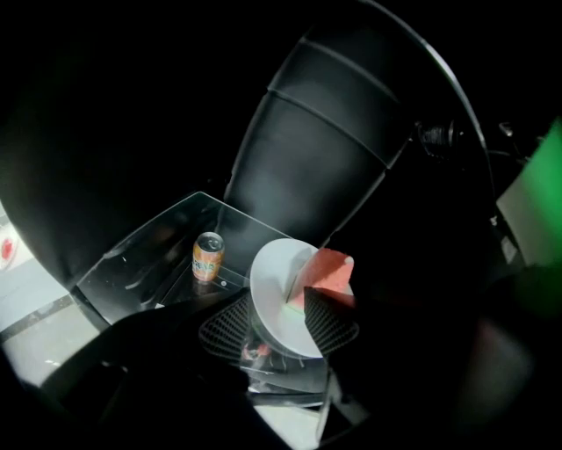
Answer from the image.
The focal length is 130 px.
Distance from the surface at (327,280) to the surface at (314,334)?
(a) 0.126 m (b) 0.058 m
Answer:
b
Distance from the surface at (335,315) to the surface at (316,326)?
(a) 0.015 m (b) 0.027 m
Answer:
b
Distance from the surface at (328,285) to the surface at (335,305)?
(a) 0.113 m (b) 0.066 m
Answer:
b
